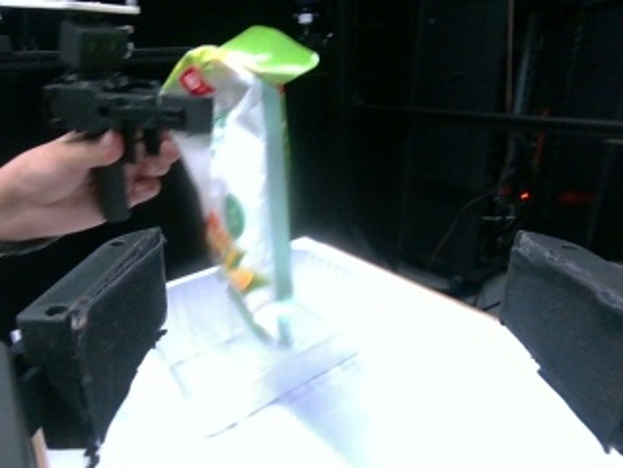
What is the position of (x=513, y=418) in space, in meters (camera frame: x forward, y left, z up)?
(0.411, -0.192, -0.175)

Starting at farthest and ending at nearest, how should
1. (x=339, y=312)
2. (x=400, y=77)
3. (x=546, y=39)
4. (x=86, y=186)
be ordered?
(x=546, y=39) > (x=400, y=77) > (x=339, y=312) > (x=86, y=186)

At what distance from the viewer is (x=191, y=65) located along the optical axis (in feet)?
0.832

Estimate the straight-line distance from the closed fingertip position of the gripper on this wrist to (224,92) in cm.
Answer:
16.0

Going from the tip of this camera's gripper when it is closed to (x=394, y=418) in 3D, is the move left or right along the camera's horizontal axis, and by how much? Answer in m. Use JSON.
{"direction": "right", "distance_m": 0.076}

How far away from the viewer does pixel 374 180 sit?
69.19 inches

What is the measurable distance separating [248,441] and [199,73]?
0.317m

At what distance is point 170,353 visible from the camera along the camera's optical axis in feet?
1.579

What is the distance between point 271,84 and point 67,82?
172mm

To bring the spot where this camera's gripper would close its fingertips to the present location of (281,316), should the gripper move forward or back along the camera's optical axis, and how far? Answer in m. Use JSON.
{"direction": "forward", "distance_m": 0.123}

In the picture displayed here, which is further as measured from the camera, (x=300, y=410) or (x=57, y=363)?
(x=300, y=410)

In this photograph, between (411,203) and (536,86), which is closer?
(411,203)

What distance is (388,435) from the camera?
391 millimetres

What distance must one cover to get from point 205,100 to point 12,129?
101.4 cm

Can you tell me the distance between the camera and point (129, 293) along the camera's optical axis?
8.1 centimetres

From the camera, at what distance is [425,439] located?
1.274ft

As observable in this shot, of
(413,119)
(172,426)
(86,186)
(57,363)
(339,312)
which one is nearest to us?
(57,363)

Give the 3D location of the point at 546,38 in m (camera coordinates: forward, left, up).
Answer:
(1.912, -1.037, 0.868)

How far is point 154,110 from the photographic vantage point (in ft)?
0.886

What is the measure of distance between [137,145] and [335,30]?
1402 millimetres

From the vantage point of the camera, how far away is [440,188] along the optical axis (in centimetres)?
165.8

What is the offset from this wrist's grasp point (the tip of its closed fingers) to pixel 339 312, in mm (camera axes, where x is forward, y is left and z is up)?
(406, -30, -89)

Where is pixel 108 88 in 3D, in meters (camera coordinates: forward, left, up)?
(0.289, 0.143, 0.102)

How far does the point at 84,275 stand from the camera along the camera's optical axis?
0.251 ft

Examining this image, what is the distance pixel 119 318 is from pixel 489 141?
1.664 m

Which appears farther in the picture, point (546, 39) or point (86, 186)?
point (546, 39)

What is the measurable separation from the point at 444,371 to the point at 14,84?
1.124 meters
